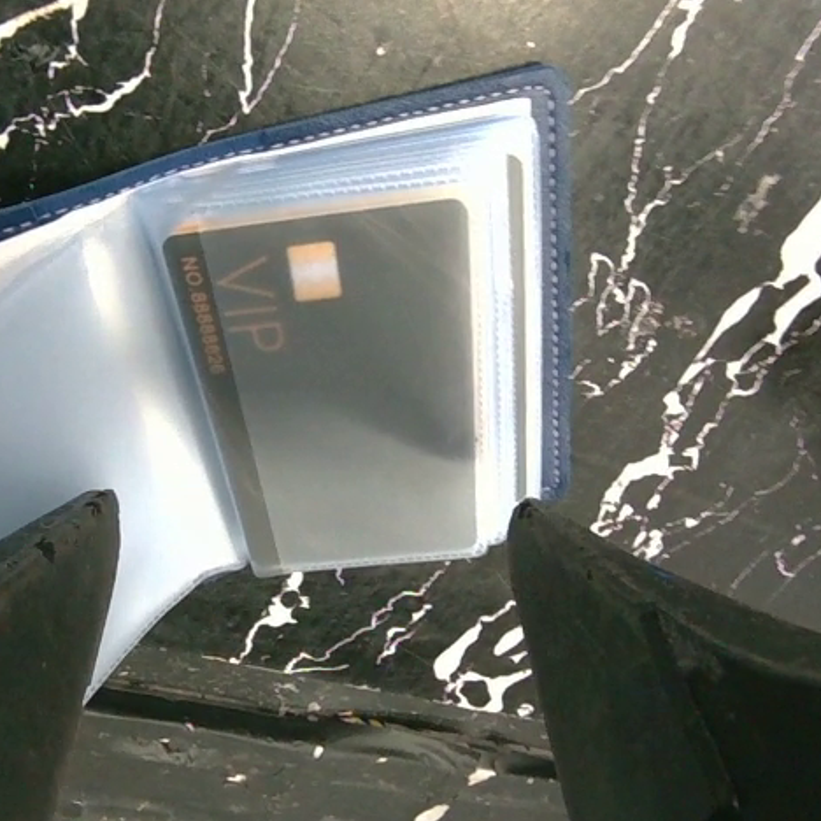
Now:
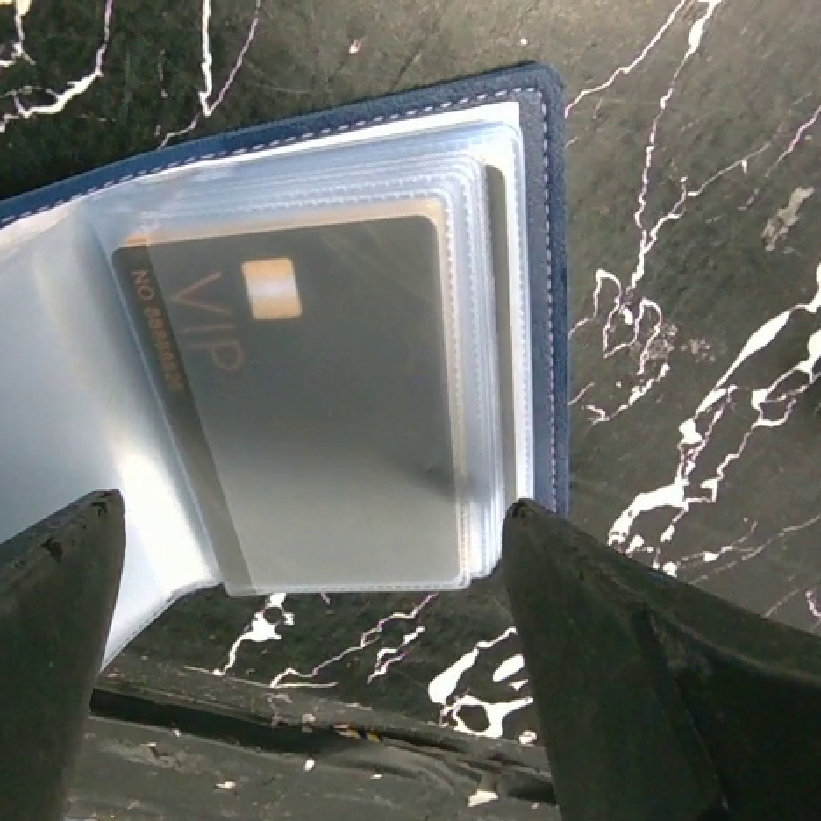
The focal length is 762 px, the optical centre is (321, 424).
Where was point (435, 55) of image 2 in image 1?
[453, 57]
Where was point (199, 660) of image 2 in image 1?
[216, 649]
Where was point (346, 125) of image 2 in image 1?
[374, 121]
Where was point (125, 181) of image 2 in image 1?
[170, 175]
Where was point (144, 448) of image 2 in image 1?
[180, 431]
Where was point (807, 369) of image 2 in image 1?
[775, 341]
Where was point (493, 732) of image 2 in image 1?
[494, 706]
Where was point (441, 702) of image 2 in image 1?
[445, 679]
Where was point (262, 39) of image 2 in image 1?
[298, 42]
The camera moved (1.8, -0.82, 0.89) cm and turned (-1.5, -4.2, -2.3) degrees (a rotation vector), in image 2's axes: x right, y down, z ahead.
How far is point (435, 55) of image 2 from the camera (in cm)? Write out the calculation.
Same point in image 1: (453, 57)
Lens distortion: small
With the camera's turn undone = (453, 57) rotated by (1.5, 4.2, 2.3) degrees = (529, 33)
Parallax in x = 529 - 435 = 94 px
Pixels from centre = 529 - 321 = 208 px
Depth = (focal length * move right - pixels from centre * move ahead) / parallax = (762 * 1.8 - 208 * 0.89) / 94 = (1371.6 - 185.12) / 94 = 1186.48 / 94 = 12.6 cm
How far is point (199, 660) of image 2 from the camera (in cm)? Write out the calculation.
Same point in image 1: (216, 649)
Lens distortion: small
With the camera's turn undone = (216, 649) rotated by (1.5, 4.2, 2.3) degrees = (265, 623)
Parallax in x = 265 - 199 = 66 px
Pixels from centre = 265 - 321 = -56 px
Depth = (focal length * move right - pixels from centre * move ahead) / parallax = (762 * 1.8 - (-56) * 0.89) / 66 = (1371.6 - (-49.84)) / 66 = 1421.44 / 66 = 21.5 cm
